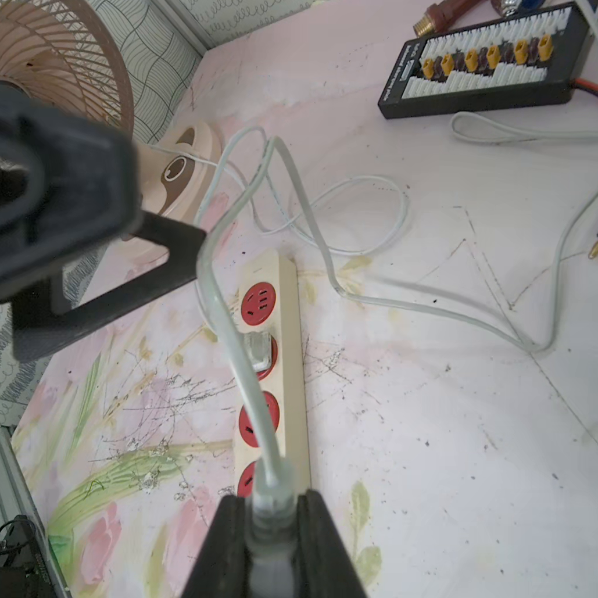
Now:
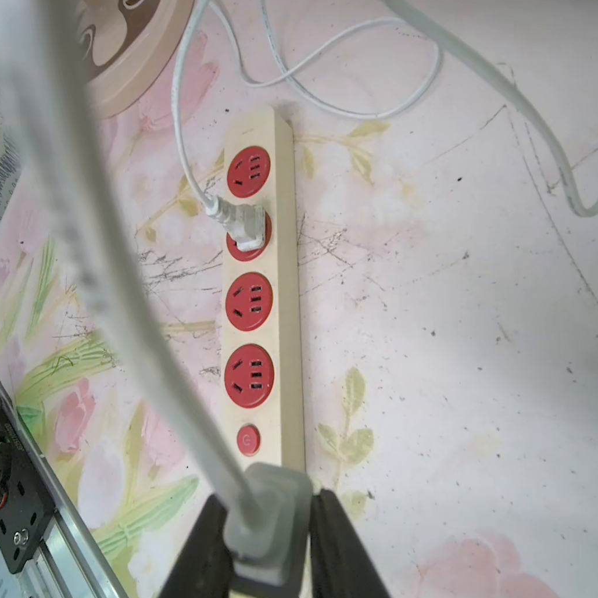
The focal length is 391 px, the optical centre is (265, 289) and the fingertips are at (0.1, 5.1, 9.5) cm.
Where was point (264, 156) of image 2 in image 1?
[270, 289]
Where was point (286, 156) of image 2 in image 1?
[290, 288]
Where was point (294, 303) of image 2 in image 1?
[301, 419]
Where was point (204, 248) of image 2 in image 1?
[224, 370]
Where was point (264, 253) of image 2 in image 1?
[271, 373]
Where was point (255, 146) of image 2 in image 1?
[263, 282]
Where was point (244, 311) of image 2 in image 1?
[255, 428]
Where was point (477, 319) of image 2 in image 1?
[464, 428]
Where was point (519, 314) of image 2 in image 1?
[501, 421]
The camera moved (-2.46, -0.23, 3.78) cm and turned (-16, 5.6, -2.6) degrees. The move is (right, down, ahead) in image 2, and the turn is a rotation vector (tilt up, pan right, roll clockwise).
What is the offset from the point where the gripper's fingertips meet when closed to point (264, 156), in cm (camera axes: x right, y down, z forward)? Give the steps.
Match in image 1: (270, 289)
Lens distortion: small
Without the rotation = (270, 289) rotated by (16, -5.6, 2.6) degrees = (233, 176)
Shift in x = 233 − 264 = -31 px
Pixels from centre = 233 − 265 = -32 px
Depth = (focal length × move right − pixels from centre × move ahead) ÷ shift = (391 × (-2.46) − (-32) × 3.78) ÷ (-31) = (-961.86 − (-120.96)) ÷ (-31) = -840.9 ÷ (-31) = 27.1 cm
Right of the camera ≈ -0.1 cm
Down from the camera ≈ -8.6 cm
From the fingertips = (right, down, depth) − fingertips = (-0.1, -8.6, 27.1) − (0.1, 5.1, 9.5) = (-0.2, -13.7, 17.6) cm
Is that point where the fingertips would close? no
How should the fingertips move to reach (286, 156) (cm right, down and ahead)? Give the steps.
Match in image 1: (290, 288)
Lens distortion: small
Without the rotation = (290, 288) rotated by (16, -5.6, 2.6) degrees = (254, 176)
Shift in x = 254 − 286 = -32 px
Pixels from centre = 254 − 265 = -11 px
Depth = (focal length × move right − pixels from centre × move ahead) ÷ shift = (391 × (-2.46) − (-11) × 3.78) ÷ (-32) = (-961.86 − (-41.58)) ÷ (-32) = -920.28 ÷ (-32) = 28.8 cm
Right of the camera ≈ 1.5 cm
Down from the camera ≈ -9.2 cm
From the fingertips = (right, down, depth) − fingertips = (1.5, -9.2, 28.8) − (0.1, 5.1, 9.5) = (1.4, -14.3, 19.3) cm
Is that point where the fingertips would close? no
